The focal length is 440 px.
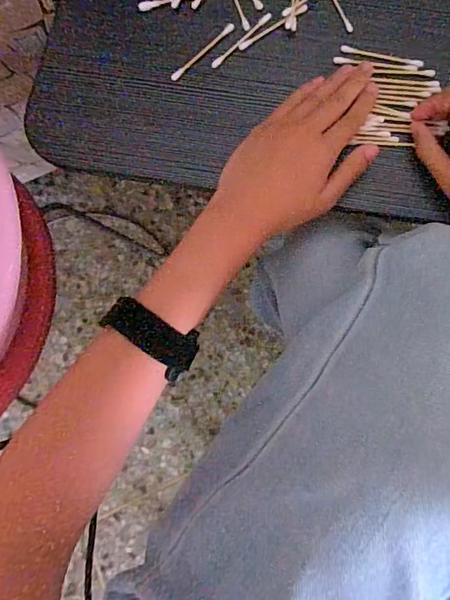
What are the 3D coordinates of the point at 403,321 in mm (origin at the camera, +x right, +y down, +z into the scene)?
(108, 12, 260)

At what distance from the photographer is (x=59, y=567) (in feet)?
0.936

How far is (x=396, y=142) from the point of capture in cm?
31.8

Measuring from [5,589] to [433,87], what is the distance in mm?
417

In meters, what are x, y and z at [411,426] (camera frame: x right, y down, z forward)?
(0.106, 0.070, 0.254)

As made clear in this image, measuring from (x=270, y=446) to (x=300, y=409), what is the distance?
33mm

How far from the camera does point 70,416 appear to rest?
0.298m

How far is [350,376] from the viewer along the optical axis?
27.8cm

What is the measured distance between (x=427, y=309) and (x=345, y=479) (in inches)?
4.30

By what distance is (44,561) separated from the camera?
10.99 inches

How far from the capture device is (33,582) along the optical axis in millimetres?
273

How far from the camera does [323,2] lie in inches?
12.98

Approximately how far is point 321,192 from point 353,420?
0.152 metres

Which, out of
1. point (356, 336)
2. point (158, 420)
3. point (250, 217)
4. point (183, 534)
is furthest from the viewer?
point (158, 420)

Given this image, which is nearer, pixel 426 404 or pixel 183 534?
pixel 426 404

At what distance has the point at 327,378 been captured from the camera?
29.0 cm

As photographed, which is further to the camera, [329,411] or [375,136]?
[375,136]

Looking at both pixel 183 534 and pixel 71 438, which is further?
pixel 183 534

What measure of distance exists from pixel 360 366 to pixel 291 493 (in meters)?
0.087

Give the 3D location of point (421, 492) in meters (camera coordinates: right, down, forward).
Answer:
(0.113, 0.106, 0.261)

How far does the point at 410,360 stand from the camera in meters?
0.254

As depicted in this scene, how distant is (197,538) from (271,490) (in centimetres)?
7.1

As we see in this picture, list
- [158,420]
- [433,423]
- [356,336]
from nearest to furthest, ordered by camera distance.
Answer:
[433,423] → [356,336] → [158,420]
